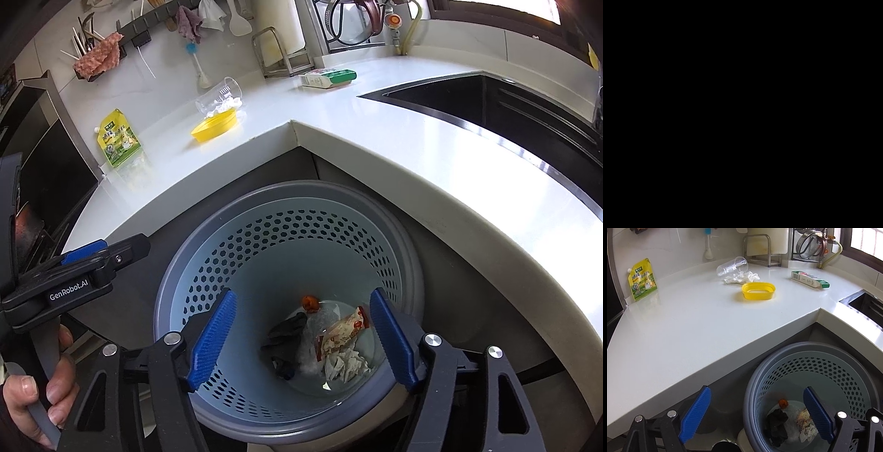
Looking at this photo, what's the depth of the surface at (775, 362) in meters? The camera sees the surface at (775, 362) at a depth of 0.239 metres.
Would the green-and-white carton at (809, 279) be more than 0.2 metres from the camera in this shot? Yes
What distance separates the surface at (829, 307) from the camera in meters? The depth at the surface at (829, 307) is 0.241 metres.
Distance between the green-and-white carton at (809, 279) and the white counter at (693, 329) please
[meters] The real-world distance between the green-and-white carton at (809, 279) and the white counter at (693, 329) is approximately 0.341 metres.
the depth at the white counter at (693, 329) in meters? The estimated depth of the white counter at (693, 329) from the camera is 0.201 metres.
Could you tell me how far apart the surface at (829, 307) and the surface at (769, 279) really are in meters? The surface at (769, 279) lies at a distance from the surface at (829, 307) of about 0.207 metres.
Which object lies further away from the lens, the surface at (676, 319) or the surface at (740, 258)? Between the surface at (676, 319) and the surface at (740, 258), the greater distance from the camera belongs to the surface at (740, 258).
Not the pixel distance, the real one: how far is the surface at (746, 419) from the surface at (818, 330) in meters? In the real scene, the surface at (746, 419) and the surface at (818, 330) are separated by 0.255 metres, point to point.
